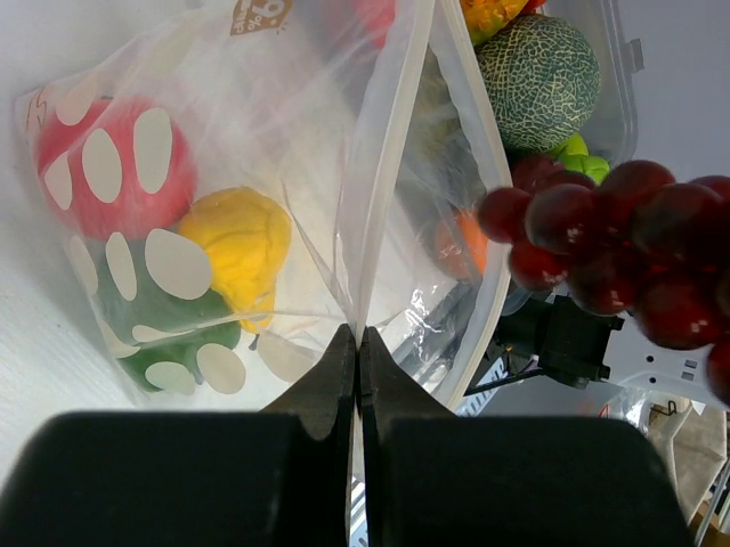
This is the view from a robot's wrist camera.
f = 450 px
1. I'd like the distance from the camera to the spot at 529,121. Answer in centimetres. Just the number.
37.1
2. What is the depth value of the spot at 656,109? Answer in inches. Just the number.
22.4
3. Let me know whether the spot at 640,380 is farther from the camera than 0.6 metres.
no
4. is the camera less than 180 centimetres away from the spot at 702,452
yes
